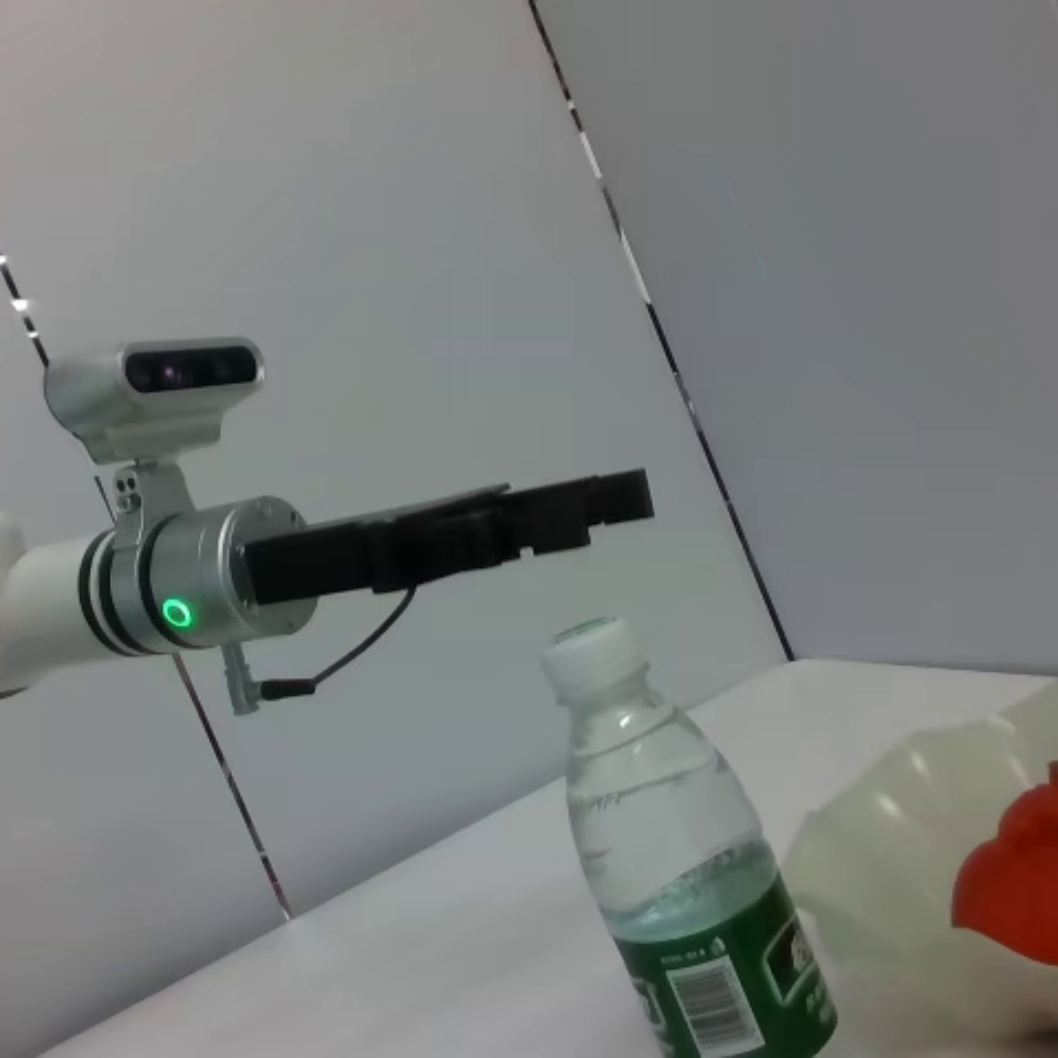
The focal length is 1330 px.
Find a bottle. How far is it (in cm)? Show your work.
Position in the image: (675, 854)
Edge pixels: (590, 883), (758, 815)
Span in pixels = √((758 − 590)² + (883 − 815)²) = 181 px
Actual span ≈ 6.0 cm
Depth = focal length × actual span ÷ span in pixels = 1330 × 6.0 ÷ 181 = 44.1 cm
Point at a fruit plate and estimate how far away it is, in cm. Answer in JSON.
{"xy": [876, 860], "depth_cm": 52.7}
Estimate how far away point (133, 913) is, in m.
0.885
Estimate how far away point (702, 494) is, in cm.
100.0
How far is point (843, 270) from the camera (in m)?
0.785
